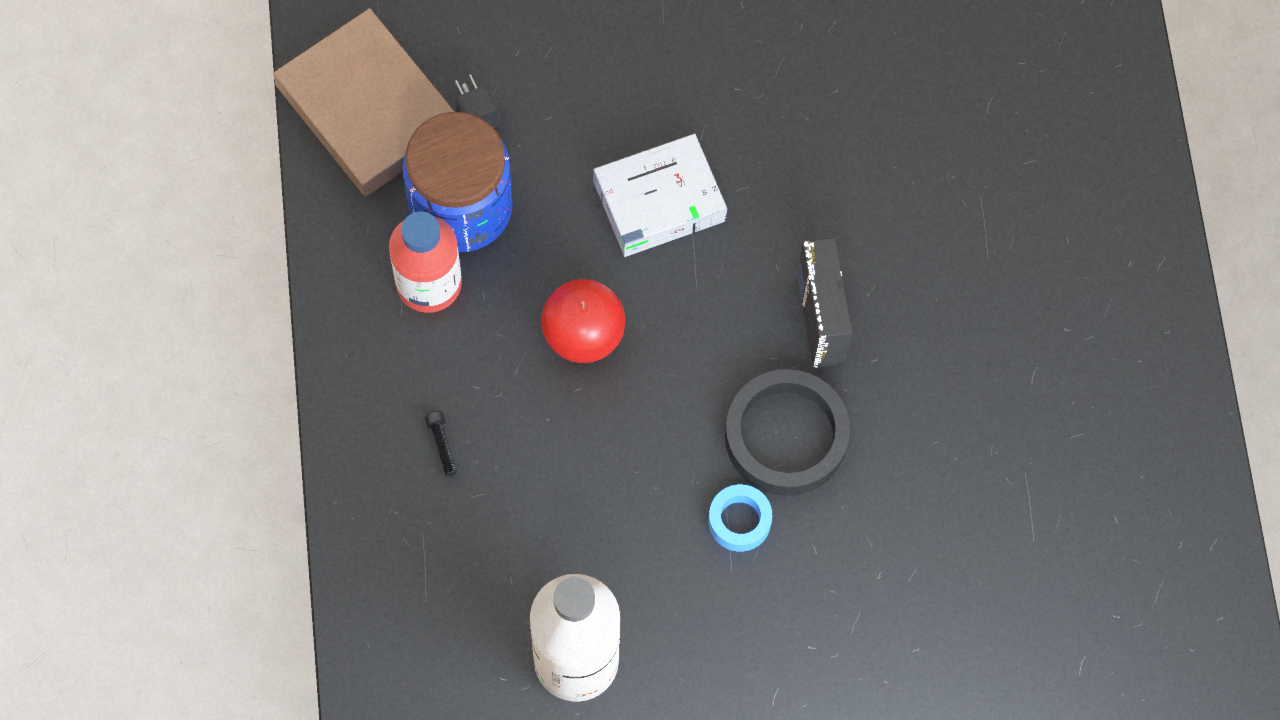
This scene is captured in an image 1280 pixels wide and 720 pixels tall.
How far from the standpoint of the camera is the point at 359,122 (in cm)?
229.7

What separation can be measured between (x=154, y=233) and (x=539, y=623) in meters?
1.238

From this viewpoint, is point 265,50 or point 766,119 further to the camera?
point 265,50

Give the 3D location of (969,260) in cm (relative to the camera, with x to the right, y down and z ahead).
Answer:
(27.3, -8.2, 229.3)

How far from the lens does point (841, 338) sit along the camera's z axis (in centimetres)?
220.0

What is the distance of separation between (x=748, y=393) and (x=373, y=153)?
14.59 inches

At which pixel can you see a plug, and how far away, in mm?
(478,103), 2295 mm

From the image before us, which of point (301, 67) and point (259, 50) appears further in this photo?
point (259, 50)

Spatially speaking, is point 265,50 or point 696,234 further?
point 265,50

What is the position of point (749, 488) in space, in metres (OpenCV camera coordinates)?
(0.087, 0.102, 2.204)

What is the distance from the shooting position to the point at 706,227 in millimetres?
2297

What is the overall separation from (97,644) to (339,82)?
91.0 centimetres

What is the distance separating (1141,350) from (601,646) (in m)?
0.542

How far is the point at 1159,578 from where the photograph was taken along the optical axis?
2.203 m

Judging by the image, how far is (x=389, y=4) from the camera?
236.5 cm

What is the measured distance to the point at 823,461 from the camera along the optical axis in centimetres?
220.7

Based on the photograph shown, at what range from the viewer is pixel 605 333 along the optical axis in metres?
2.211

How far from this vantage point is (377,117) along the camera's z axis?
2299 millimetres
